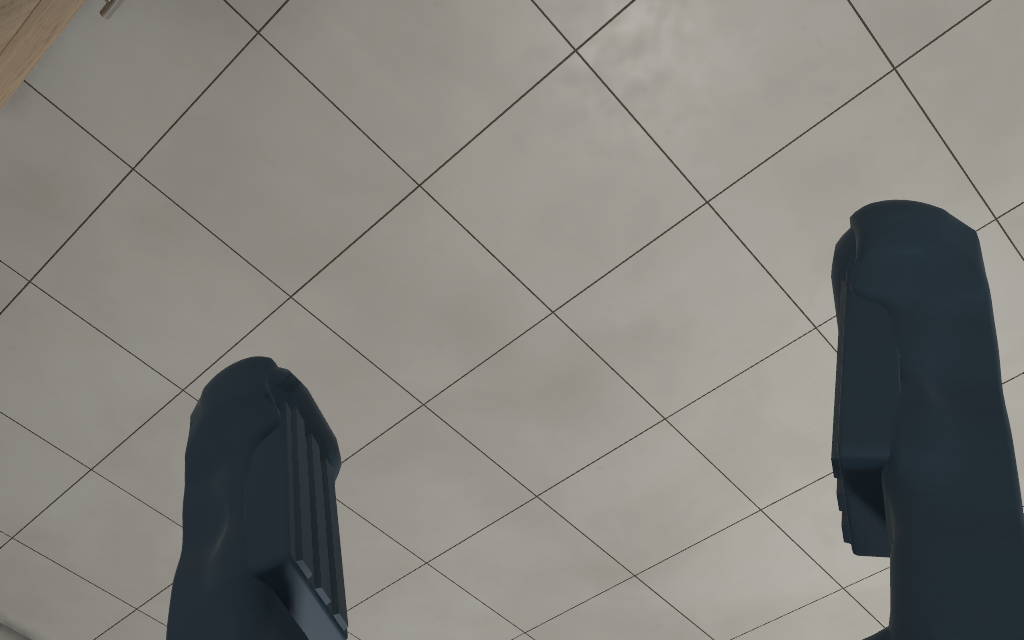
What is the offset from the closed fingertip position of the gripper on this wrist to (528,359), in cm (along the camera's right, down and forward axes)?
(2.0, 6.3, 133.2)

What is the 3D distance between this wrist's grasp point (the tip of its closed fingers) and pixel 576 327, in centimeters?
129.4

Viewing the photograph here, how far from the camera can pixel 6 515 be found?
68.16 inches

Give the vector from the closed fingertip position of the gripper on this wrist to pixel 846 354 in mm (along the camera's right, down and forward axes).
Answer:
(28, 0, -31)

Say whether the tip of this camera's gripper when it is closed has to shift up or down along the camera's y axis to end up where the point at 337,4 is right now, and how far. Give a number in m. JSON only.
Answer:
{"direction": "up", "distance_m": 0.415}

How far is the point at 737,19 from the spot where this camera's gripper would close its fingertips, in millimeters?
1111

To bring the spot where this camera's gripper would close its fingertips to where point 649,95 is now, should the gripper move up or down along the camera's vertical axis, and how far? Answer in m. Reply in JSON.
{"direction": "up", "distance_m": 0.311}

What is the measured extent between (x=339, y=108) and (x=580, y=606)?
1.155 metres

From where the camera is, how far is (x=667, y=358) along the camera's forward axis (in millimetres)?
1442

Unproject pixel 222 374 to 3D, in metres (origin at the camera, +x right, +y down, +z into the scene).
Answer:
(-0.040, 0.008, 0.120)

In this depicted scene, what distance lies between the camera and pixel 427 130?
48.30 inches

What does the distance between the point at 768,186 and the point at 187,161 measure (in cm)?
84.8

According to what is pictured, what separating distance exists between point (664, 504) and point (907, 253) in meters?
1.603

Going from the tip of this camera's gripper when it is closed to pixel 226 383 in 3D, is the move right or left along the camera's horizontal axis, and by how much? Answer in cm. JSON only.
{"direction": "left", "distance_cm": 4.6}

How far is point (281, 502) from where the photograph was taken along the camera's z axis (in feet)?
0.331

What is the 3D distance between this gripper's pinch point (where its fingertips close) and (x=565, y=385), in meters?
1.368

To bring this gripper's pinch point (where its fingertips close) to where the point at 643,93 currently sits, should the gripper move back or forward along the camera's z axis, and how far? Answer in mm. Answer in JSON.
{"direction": "forward", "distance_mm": 1061}

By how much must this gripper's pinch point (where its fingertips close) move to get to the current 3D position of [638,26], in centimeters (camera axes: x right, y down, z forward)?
(15.8, -38.7, 101.0)

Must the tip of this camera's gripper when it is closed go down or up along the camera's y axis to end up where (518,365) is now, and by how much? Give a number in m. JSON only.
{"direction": "down", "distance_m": 0.073}

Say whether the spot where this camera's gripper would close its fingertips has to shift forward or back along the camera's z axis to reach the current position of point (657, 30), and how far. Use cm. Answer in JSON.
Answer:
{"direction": "forward", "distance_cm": 101.2}
